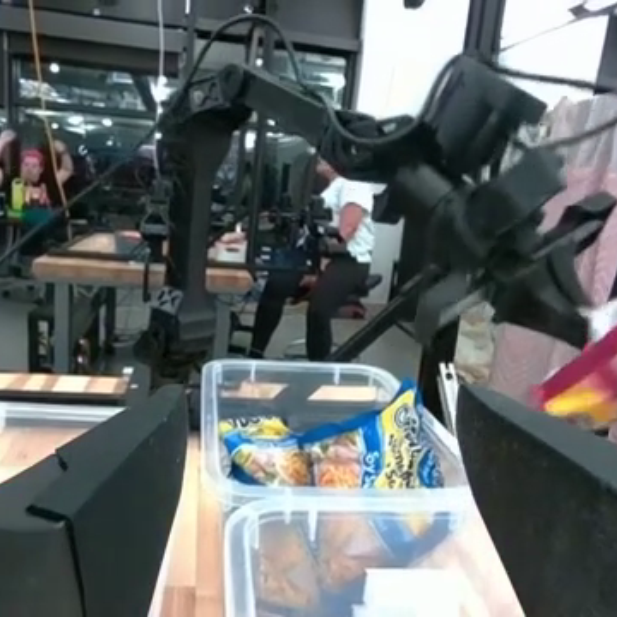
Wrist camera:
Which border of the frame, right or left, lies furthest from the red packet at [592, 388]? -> left
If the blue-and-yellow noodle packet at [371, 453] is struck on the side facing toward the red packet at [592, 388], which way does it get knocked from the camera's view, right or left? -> left
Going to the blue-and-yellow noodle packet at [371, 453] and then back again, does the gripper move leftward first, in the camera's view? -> no
